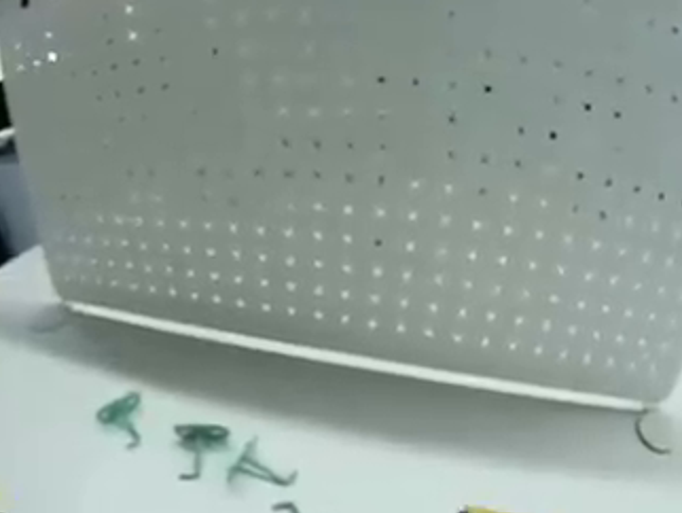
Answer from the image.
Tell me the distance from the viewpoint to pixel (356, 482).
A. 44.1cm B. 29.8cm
B. 29.8cm
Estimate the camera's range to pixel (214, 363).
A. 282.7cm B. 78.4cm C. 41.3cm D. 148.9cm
C. 41.3cm
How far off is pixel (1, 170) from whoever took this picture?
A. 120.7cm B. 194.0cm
B. 194.0cm
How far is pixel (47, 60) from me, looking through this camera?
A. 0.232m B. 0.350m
B. 0.350m
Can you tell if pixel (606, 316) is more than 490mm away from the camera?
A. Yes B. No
B. No
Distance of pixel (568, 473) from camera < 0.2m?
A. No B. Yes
A. No
